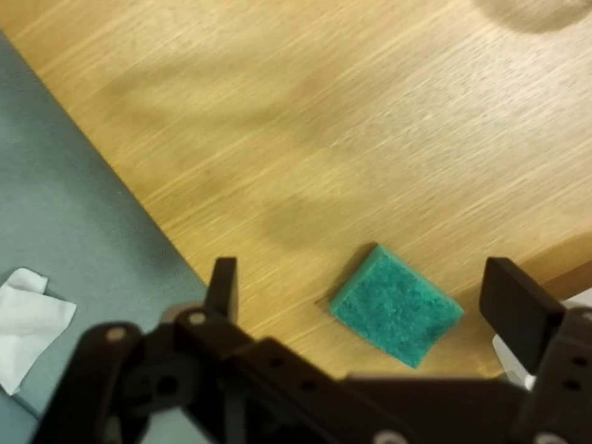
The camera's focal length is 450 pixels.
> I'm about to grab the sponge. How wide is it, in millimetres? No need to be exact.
about 88 millimeters
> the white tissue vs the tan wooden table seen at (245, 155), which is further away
the white tissue
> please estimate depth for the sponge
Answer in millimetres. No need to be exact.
about 340 millimeters
